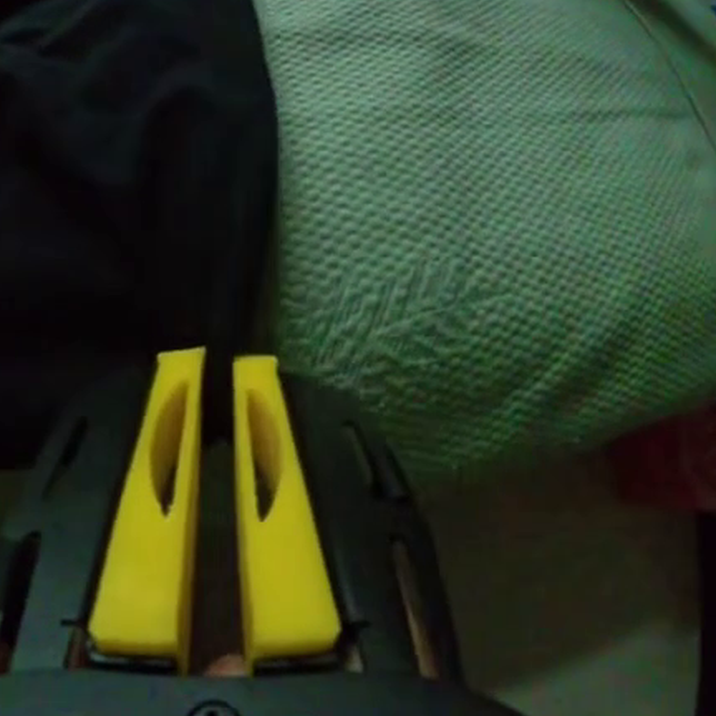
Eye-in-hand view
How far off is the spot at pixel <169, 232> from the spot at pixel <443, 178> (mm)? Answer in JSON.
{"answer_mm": 156}
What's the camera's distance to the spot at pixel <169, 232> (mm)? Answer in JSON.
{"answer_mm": 200}
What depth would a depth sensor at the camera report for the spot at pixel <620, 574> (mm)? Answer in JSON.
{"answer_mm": 845}
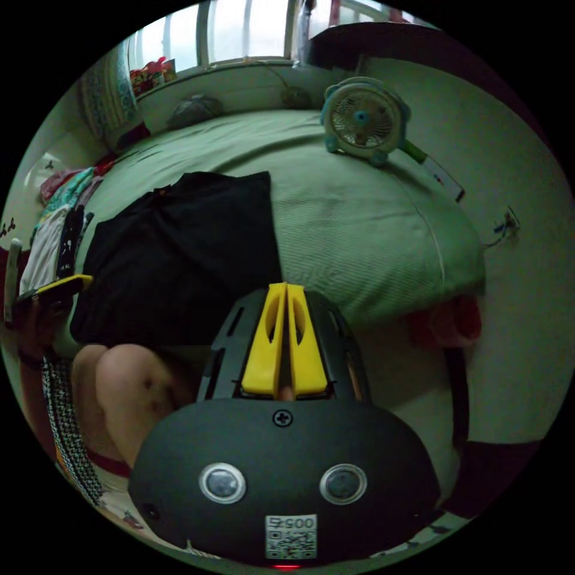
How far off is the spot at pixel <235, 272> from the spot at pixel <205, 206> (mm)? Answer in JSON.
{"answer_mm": 194}
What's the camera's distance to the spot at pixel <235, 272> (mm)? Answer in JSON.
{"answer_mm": 272}
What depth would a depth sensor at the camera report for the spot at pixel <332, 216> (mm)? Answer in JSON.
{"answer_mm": 338}
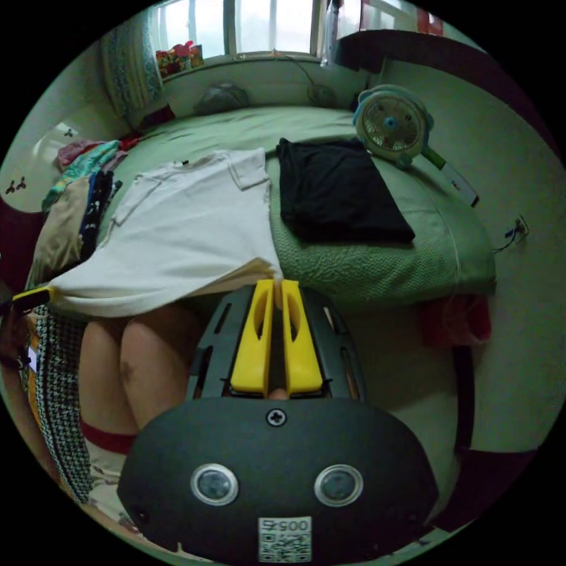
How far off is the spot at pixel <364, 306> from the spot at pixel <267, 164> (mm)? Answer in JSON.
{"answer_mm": 468}
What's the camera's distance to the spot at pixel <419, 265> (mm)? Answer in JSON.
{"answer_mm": 333}
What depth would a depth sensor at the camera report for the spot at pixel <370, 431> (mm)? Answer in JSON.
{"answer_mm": 38}
